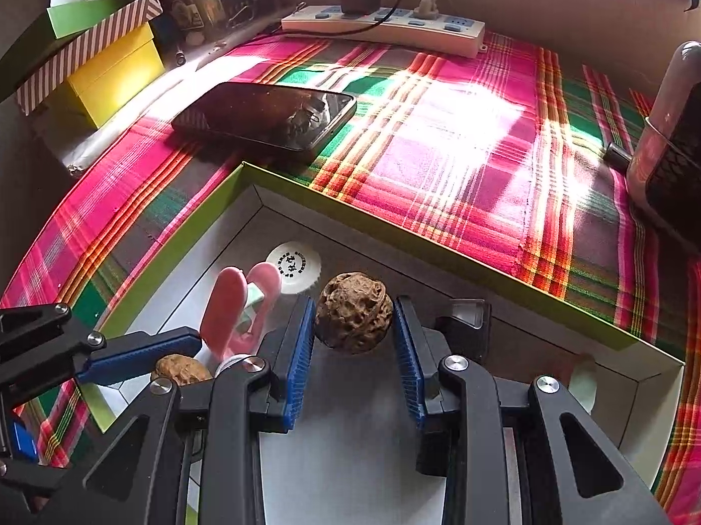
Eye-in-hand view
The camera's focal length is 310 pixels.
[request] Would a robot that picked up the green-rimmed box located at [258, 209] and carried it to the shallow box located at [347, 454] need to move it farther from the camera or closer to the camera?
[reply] closer
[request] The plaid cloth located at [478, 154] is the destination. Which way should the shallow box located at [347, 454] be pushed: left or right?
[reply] right
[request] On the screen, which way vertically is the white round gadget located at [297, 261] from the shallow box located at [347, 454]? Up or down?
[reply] up
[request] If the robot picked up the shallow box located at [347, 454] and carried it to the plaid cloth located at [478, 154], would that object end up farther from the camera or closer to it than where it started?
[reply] farther
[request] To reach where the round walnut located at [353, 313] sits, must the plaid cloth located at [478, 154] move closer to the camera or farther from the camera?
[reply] closer
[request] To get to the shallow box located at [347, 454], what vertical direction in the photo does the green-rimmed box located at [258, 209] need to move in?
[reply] down
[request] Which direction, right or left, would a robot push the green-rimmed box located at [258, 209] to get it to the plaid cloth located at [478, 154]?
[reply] right
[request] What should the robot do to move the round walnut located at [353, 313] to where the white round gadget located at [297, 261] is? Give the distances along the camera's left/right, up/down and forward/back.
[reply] left: 24 millimetres, up: 15 millimetres, forward: 29 millimetres
